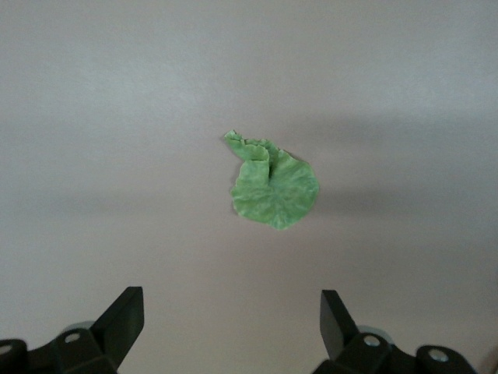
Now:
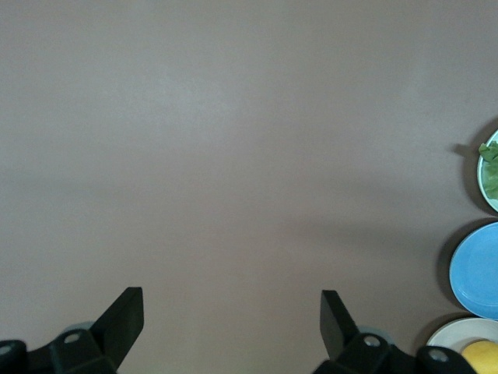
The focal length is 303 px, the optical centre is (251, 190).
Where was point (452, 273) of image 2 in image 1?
out of view
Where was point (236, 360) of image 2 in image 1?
out of view
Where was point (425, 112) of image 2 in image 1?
[485, 66]
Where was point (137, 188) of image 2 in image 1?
[81, 229]
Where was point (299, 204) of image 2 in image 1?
[312, 222]
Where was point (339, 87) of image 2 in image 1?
[353, 45]
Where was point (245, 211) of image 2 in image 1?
[237, 241]
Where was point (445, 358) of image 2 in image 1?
on the gripper
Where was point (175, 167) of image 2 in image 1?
[129, 195]
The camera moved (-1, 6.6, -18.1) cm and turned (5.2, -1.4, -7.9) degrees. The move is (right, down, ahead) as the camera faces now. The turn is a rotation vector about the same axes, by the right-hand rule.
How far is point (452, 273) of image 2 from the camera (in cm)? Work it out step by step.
Same point in image 1: out of view, so can't triangulate
Depth ≈ 57.4 cm
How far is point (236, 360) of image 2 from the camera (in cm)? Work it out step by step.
Same point in image 1: out of view, so can't triangulate
Depth ≈ 66.2 cm
